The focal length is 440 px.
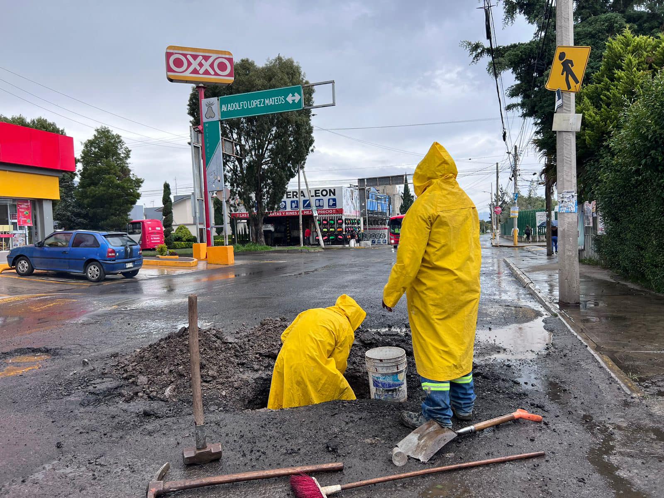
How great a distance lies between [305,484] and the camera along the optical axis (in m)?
2.50

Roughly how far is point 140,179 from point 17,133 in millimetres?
29274

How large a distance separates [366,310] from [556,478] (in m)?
5.65

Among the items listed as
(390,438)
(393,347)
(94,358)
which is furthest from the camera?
(94,358)

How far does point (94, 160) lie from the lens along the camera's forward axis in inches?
1676

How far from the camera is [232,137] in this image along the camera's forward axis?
100ft

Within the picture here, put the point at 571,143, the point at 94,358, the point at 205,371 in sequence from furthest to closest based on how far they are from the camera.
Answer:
the point at 571,143
the point at 94,358
the point at 205,371

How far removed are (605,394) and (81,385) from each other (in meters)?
5.16

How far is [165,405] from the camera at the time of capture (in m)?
4.05

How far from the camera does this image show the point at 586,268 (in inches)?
562

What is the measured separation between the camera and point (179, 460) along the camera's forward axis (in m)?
3.00

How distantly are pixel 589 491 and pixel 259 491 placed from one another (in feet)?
6.32

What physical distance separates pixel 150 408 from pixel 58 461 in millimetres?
945

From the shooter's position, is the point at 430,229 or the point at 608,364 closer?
the point at 430,229

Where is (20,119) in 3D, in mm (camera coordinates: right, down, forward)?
(-28525, -11855, 40094)

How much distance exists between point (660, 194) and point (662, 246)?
3.16 feet

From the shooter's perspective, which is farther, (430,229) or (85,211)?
(85,211)

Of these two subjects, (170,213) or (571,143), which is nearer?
(571,143)

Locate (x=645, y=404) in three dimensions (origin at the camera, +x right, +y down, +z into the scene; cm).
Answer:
(266, 132, 371)

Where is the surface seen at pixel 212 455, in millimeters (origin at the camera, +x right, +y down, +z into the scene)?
(-796, 1375, 2918)

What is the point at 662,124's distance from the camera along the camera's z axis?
7.52m

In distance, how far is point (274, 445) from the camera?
312 cm

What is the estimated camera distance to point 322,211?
40844 mm
